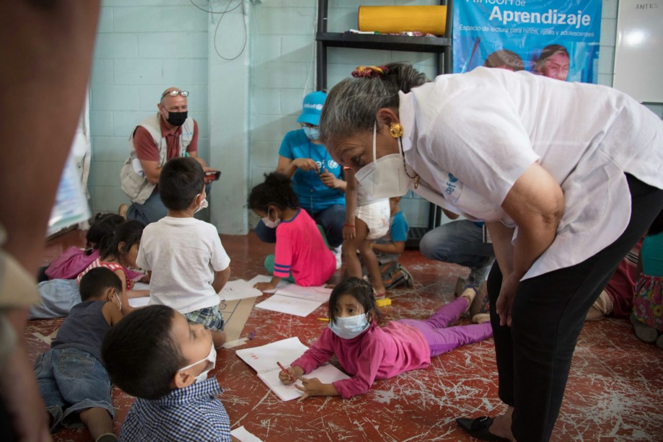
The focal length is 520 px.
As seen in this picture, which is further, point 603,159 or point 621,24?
point 621,24

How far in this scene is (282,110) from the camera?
4617 mm

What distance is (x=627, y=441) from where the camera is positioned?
5.50 ft

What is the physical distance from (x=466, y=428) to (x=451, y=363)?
0.53 meters

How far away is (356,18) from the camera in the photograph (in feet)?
14.8

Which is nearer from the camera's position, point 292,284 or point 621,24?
point 292,284

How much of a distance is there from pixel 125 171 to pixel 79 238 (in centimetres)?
91

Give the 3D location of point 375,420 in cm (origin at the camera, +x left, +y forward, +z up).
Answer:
(-15, 178, -68)

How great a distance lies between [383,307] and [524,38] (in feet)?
9.51

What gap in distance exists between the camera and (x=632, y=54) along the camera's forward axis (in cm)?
448

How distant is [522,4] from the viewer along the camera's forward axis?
14.4ft

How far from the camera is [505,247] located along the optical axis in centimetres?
139

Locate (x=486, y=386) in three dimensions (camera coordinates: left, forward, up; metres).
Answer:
(-0.60, 2.03, -0.64)

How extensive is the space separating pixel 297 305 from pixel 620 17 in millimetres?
3801

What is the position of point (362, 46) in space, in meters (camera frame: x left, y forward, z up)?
(-0.25, 4.30, 1.44)

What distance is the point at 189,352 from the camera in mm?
1346

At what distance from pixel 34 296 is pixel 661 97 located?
5295mm

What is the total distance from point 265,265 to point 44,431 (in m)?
3.16

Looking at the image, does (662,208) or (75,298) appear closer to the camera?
(662,208)

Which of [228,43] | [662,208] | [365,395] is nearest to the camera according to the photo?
[662,208]

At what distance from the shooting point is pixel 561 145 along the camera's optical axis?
1130 millimetres

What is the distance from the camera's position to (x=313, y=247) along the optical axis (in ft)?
10.6

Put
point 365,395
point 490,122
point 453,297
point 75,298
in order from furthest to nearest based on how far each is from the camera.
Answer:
point 453,297 → point 75,298 → point 365,395 → point 490,122
